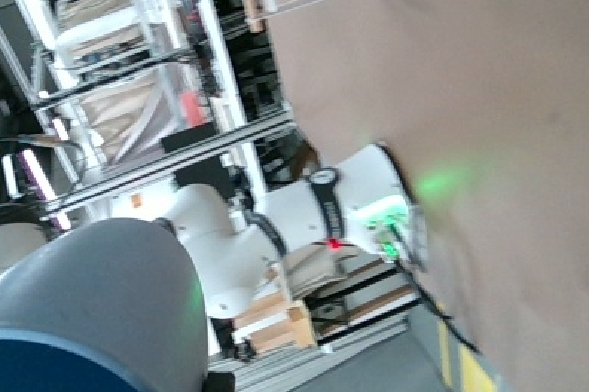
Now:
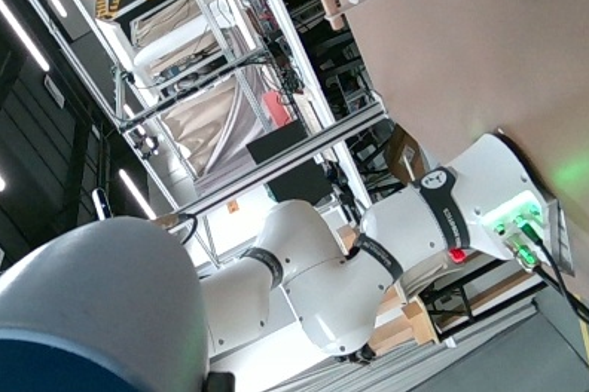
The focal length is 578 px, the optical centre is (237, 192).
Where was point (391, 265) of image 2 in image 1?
[276, 239]
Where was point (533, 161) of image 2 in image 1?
[404, 171]
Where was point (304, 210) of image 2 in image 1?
[204, 191]
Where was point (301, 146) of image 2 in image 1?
[211, 141]
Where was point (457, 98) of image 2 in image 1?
[351, 112]
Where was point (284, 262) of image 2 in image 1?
[179, 228]
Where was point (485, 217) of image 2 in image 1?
[360, 213]
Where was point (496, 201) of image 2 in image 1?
[370, 199]
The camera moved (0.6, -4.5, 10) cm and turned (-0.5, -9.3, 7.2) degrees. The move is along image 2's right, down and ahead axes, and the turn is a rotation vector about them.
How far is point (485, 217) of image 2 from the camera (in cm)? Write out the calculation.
In image 1: (360, 213)
Lens distortion: small
Corrected for the turn = (360, 213) rotated by (0.5, 9.3, -7.2) degrees = (464, 186)
Disparity in y = 186 - 217 = -31 px
Pixels from centre = 186 - 192 = -6 px
Depth = (focal length * move down - pixels from centre * move ahead) / disparity = (578 * (-4.5) - (-6) * 10) / (-31) = (-2601 - (-60)) / (-31) = -2541 / (-31) = 82.0 cm
